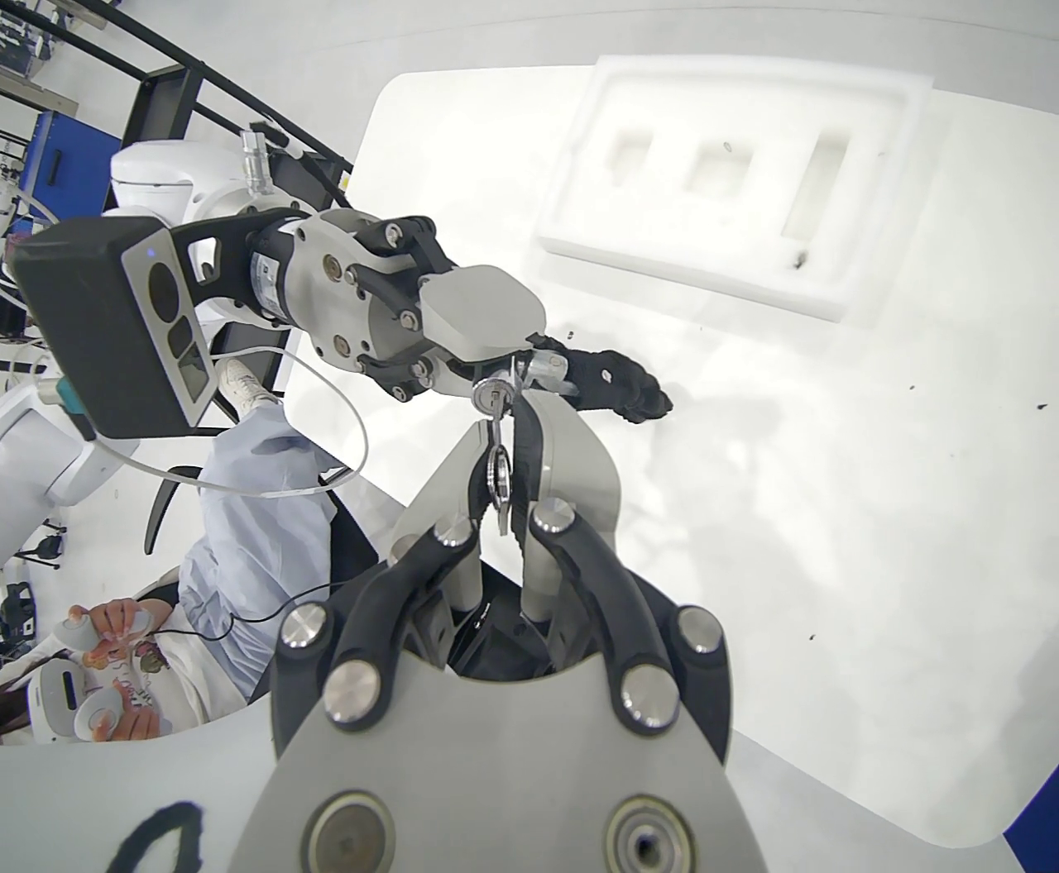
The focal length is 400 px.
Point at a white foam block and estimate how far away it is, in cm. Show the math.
Pixel: (745, 177)
Edges: (703, 287), (758, 58)
Size in pixels = √((758 - 703)² + (287 - 58)²) = 236 px
True size ≈ 22.0 cm
Depth = focal length × true size / size in pixels = 400 × 22.0 / 236 = 37.3 cm
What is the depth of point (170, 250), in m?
0.126
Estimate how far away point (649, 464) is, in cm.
41.0
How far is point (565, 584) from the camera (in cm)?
8.2
